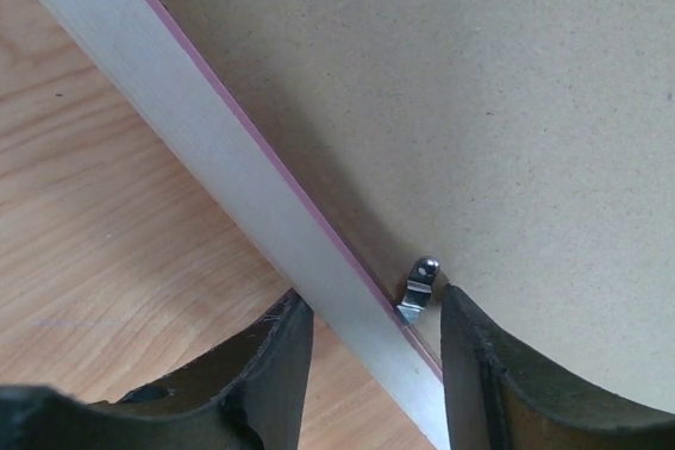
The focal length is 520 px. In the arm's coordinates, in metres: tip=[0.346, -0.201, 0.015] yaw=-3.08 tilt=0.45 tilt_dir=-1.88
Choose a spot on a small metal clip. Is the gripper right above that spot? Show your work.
Small metal clip: pixel (422, 276)
Going straight down, the gripper lands at: (375, 294)
Offset right in the image ≈ 0.012 m
Offset up in the image ≈ 0.006 m
Image right, in the arm's axes = (cos(yaw), sin(yaw)) = (cos(-3.08), sin(-3.08)) = (-0.998, -0.062)
Image up, in the arm's axes = (-sin(yaw), cos(yaw)) = (0.062, -0.998)
Move = offset right × image right + offset up × image up = 0.012 × (-0.998, -0.062) + 0.006 × (0.062, -0.998) = (-0.012, -0.007) m
Goal = tip + move = (0.346, -0.201) + (-0.012, -0.007) = (0.334, -0.208) m
Distance to move = √((-0.012)² + (-0.007)²) = 0.014 m
Lined up (within 0.02 m)? 0.014 < 0.02, so yes
